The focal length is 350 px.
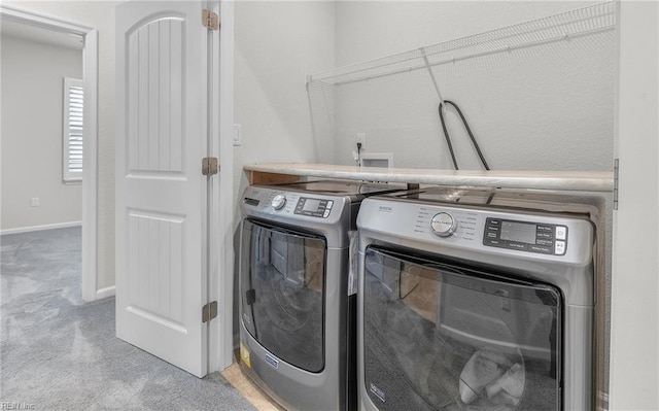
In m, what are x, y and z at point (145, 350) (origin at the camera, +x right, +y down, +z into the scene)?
(-1.02, 0.80, 1.93)

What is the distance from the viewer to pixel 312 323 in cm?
136

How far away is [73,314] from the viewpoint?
7.69ft

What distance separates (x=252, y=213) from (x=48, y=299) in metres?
2.09

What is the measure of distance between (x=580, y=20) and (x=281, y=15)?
1525 mm

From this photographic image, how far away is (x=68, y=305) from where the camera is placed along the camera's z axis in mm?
2482

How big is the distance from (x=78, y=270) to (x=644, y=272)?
3.97 meters

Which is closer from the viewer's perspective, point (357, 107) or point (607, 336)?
point (607, 336)

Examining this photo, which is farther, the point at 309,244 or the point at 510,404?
the point at 309,244

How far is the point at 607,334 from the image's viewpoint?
1353mm

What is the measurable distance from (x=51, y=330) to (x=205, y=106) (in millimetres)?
1707

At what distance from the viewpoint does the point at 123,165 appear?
6.51 feet

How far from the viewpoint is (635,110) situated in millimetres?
518

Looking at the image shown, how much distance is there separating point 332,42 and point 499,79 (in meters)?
1.22

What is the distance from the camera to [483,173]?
3.84ft

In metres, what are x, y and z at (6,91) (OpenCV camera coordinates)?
(-4.20, -1.49, 4.54)

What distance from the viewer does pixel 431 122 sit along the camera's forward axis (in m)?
2.02

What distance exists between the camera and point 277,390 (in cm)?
150

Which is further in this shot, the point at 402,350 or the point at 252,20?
the point at 252,20

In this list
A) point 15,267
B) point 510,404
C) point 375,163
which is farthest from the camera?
point 15,267

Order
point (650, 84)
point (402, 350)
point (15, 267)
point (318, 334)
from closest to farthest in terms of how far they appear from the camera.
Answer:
point (650, 84) → point (402, 350) → point (318, 334) → point (15, 267)

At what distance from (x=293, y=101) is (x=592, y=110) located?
156cm

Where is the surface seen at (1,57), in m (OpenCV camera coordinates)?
(-4.22, -1.91, 4.49)
